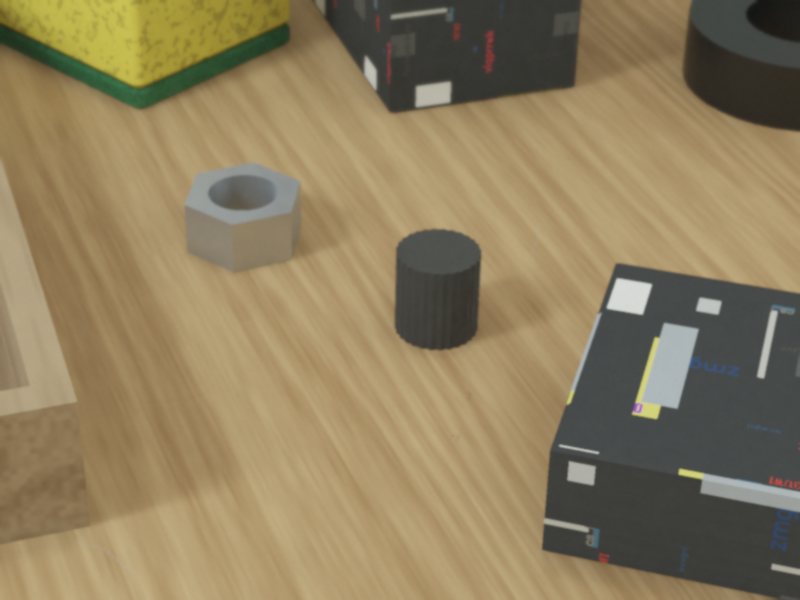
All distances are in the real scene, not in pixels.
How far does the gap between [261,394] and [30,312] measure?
0.056 meters

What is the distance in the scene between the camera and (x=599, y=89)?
1.680 feet

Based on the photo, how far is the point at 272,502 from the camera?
0.361 m

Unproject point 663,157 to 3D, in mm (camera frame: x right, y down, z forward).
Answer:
(70, -38, 480)

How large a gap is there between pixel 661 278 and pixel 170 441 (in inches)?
4.29

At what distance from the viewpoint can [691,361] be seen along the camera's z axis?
359 mm

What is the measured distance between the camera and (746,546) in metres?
0.335

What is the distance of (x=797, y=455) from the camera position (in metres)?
0.335

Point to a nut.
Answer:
(243,216)

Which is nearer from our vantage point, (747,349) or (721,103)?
(747,349)

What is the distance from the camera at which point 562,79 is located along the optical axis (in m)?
0.509

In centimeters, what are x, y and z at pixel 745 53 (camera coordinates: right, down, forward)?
(9.4, -6.7, 49.0)

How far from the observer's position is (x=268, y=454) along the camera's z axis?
37.4cm

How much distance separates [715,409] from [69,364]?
0.471 ft

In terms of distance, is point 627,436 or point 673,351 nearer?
point 627,436

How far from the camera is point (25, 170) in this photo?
18.45 inches

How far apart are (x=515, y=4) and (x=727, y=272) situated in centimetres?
10.4
